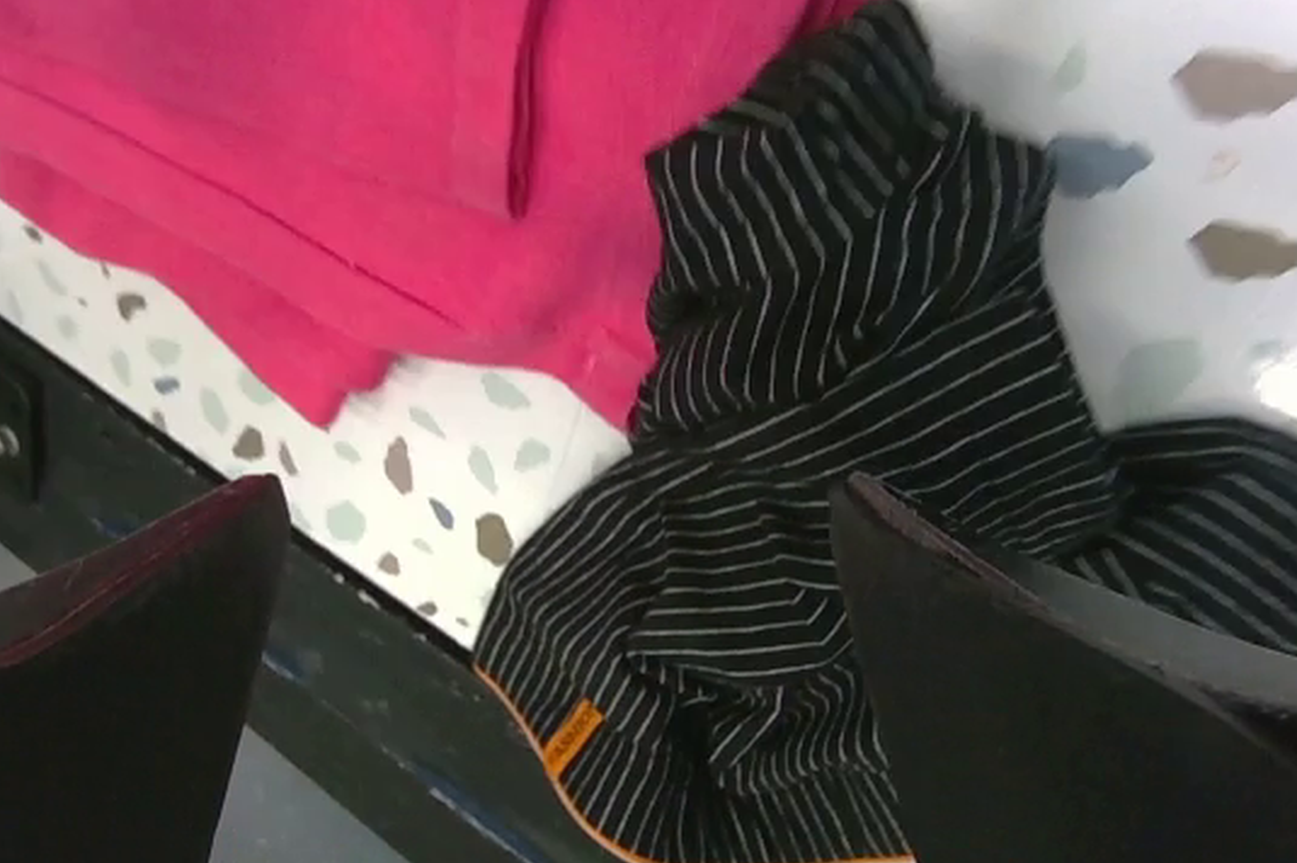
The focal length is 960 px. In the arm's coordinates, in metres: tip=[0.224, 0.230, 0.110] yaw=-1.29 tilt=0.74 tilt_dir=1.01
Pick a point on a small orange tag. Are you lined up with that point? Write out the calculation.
Small orange tag: at (561, 750)
Where the gripper would land if it went straight down: (707, 381)
Error right in the image ≈ -0.045 m
Error up in the image ≈ -0.128 m
Image right, in the arm's axes = (cos(yaw), sin(yaw)) = (cos(-1.29), sin(-1.29)) = (0.277, -0.961)
Image up, in the arm's axes = (-sin(yaw), cos(yaw)) = (0.961, 0.277)
Move = error right × image right + error up × image up = -0.045 × (0.277, -0.961) + (-0.128) × (0.961, 0.277) = (-0.135, 0.008) m
Target = tip + move = (0.224, 0.230) + (-0.135, 0.008) = (0.089, 0.238) m
Distance to move = √((-0.135)² + 0.008²) = 0.135 m
Lined up (within 0.02 m)? 0.135 ≥ 0.02, so no
